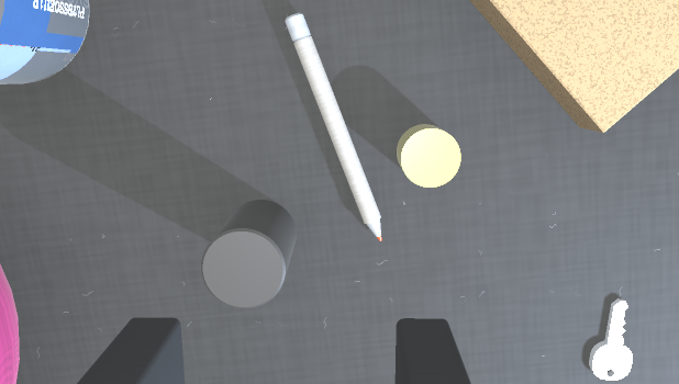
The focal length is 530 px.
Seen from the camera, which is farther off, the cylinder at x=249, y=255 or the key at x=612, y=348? The key
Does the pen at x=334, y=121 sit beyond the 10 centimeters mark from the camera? Yep
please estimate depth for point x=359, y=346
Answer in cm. ~28.6 centimeters
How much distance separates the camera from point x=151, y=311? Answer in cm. ~28.3 centimeters
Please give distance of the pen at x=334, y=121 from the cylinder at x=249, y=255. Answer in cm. ~7.6 centimeters
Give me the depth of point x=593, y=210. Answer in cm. ~26.9 centimeters
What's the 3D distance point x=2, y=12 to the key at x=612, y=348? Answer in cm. ~31.5 centimeters
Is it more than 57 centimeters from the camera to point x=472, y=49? Nope
